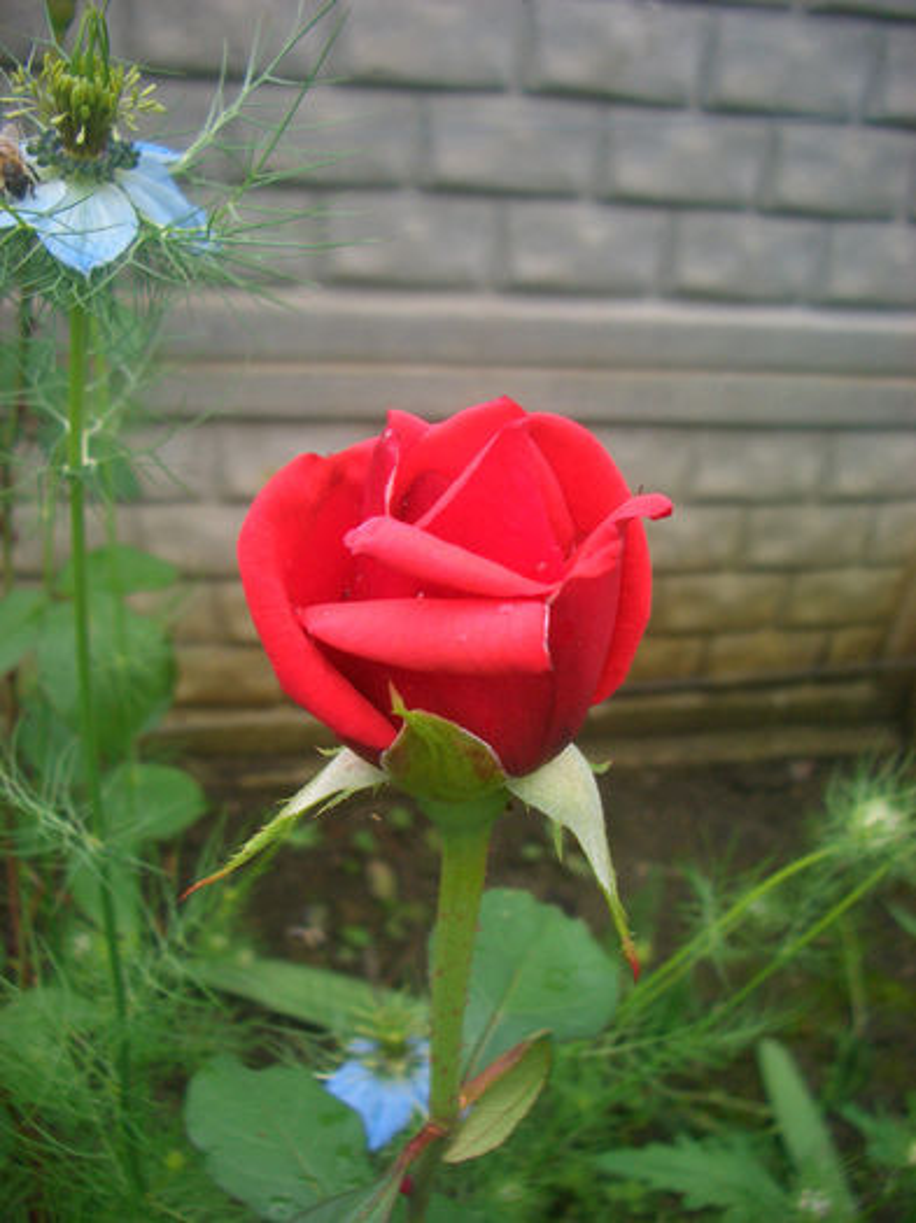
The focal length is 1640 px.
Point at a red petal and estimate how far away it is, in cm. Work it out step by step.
Location: (306, 576)
Opposite edges: (294, 460), (336, 732)
Span in the image = sqrt((336 - 294)^2 + (732 - 460)^2) = 275 px
True span: about 3.9 cm
Depth = focal length * true span / span in the image = 1640 * 3.9 / 275 = 23.3 cm
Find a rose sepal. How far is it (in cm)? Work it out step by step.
Location: (583, 821)
Opposite edges: (548, 760), (637, 977)
Span in the image = sqrt((637 - 548)^2 + (977 - 760)^2) = 235 px
True span: about 3.4 cm
Depth = focal length * true span / span in the image = 1640 * 3.4 / 235 = 23.7 cm
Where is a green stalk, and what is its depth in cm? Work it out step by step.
Location: (89, 732)
Opposite edges: (75, 306), (138, 1186)
Span in the image = sqrt((138 - 75)^2 + (1186 - 306)^2) = 882 px
True span: about 15.9 cm
Depth = focal length * true span / span in the image = 1640 * 15.9 / 882 = 29.6 cm
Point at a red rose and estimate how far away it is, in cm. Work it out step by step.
Location: (453, 581)
Opposite edges: (248, 585), (649, 571)
Span in the image = sqrt((649 - 248)^2 + (585 - 571)^2) = 401 px
True span: about 5.6 cm
Depth = focal length * true span / span in the image = 1640 * 5.6 / 401 = 22.9 cm
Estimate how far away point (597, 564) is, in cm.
21.8
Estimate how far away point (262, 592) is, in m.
0.23
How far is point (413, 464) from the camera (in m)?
0.23
